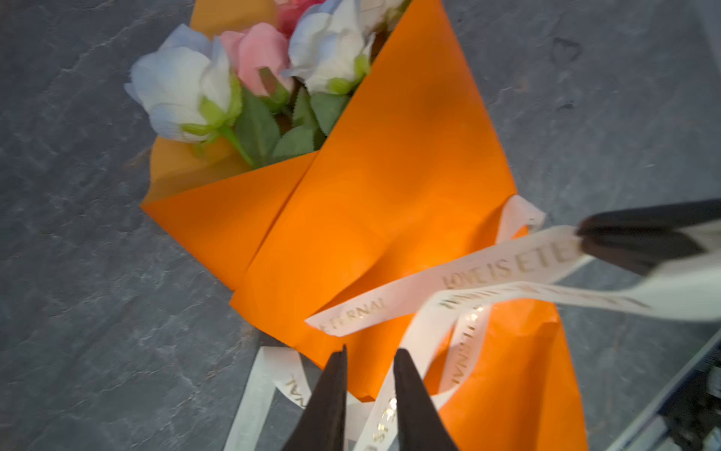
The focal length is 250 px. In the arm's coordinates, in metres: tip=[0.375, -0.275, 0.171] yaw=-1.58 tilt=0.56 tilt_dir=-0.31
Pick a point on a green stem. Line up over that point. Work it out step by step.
Green stem: at (226, 130)
Where the gripper would land: (335, 296)
Error right in the picture ≈ -0.087 m
Error up in the picture ≈ 0.126 m
Picture right, in the arm's axes = (cos(yaw), sin(yaw)) = (cos(-1.58), sin(-1.58)) = (-0.009, -1.000)
Picture up, in the arm's axes = (-sin(yaw), cos(yaw)) = (1.000, -0.009)
Move = error right * picture right + error up * picture up = -0.087 * (-0.009, -1.000) + 0.126 * (1.000, -0.009) = (0.127, 0.086) m
Target = tip + move = (0.375, -0.275) + (0.127, 0.086) = (0.502, -0.189) m
Length of the move = sqrt(0.127^2 + 0.086^2) = 0.153 m
Lined up before moving (within 0.02 m)? 0.153 >= 0.02, so no
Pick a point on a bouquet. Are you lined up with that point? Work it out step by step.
Bouquet: at (331, 179)
Where the gripper would land: (335, 296)
Error right in the picture ≈ -0.004 m
Error up in the picture ≈ 0.091 m
Picture right, in the arm's axes = (cos(yaw), sin(yaw)) = (cos(-1.58), sin(-1.58)) = (-0.009, -1.000)
Picture up, in the arm's axes = (-sin(yaw), cos(yaw)) = (1.000, -0.009)
Move = error right * picture right + error up * picture up = -0.004 * (-0.009, -1.000) + 0.091 * (1.000, -0.009) = (0.091, 0.003) m
Target = tip + move = (0.375, -0.275) + (0.091, 0.003) = (0.466, -0.272) m
Length of the move = sqrt(0.091^2 + 0.003^2) = 0.091 m
Lined up (within 0.02 m)? 0.091 >= 0.02, so no
